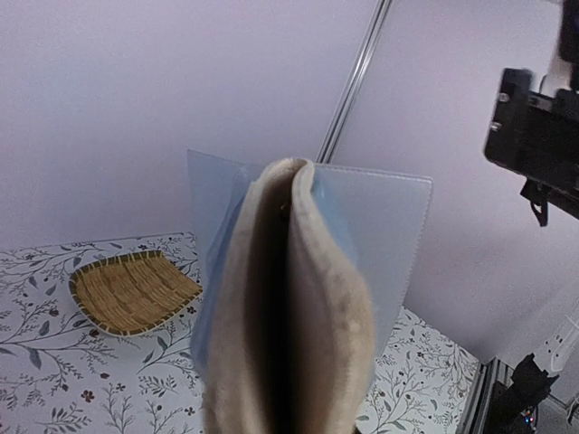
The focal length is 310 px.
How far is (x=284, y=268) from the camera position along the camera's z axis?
0.071 meters

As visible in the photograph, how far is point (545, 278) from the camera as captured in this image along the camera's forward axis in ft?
1.814

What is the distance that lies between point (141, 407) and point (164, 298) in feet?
0.646

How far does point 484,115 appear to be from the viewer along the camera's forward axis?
0.636m

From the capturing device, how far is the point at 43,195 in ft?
1.393

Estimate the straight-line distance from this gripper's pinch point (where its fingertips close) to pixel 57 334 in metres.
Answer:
0.411

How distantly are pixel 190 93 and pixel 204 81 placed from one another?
3.8 cm

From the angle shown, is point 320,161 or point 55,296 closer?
point 55,296

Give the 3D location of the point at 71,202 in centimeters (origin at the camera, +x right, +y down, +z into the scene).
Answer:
(-39.6, -1.9, 47.1)

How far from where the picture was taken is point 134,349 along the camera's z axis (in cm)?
36.9

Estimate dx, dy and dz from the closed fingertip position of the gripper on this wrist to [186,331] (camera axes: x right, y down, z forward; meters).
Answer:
(-0.157, 0.134, 0.349)

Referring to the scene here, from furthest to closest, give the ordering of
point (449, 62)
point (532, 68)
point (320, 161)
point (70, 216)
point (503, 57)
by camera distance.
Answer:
1. point (320, 161)
2. point (449, 62)
3. point (503, 57)
4. point (532, 68)
5. point (70, 216)

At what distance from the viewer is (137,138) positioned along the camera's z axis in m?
0.517

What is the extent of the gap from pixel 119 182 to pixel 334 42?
2.084ft

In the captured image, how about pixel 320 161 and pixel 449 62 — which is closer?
pixel 449 62

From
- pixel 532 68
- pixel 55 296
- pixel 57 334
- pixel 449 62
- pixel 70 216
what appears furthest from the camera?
pixel 449 62

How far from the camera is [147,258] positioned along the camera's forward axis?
1.713 feet

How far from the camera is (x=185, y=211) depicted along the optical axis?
2.242 feet

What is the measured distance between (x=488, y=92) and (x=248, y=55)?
23.18 inches

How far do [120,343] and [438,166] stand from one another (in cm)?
78.8

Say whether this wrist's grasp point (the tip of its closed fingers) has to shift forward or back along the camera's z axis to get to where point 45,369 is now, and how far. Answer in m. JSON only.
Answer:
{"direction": "forward", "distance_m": 0.176}

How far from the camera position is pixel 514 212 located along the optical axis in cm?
60.7

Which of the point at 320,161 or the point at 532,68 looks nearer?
the point at 532,68

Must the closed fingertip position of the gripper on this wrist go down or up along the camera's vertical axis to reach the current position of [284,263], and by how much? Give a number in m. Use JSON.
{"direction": "up", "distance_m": 0.040}

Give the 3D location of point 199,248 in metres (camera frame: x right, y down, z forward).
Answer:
(-0.198, 0.080, 0.675)

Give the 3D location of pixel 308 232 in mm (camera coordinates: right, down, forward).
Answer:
(4, 4, 62)

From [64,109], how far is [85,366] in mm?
388
